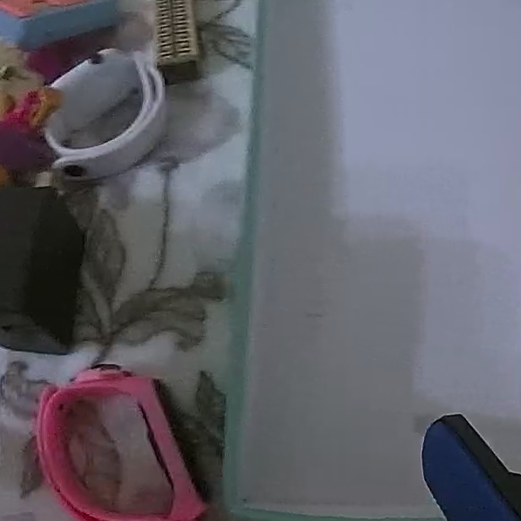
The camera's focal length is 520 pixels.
The pink watch at (100, 382) and the white watch at (109, 78): distance?
A: 13.5 centimeters B: 6.9 centimeters
A

Quick check: width of the white watch at (109, 78)?
A: 5.6 centimeters B: 3.2 centimeters
A

what depth is the white watch at (109, 78) at
A: 22.3 centimeters B: 11.8 centimeters
A

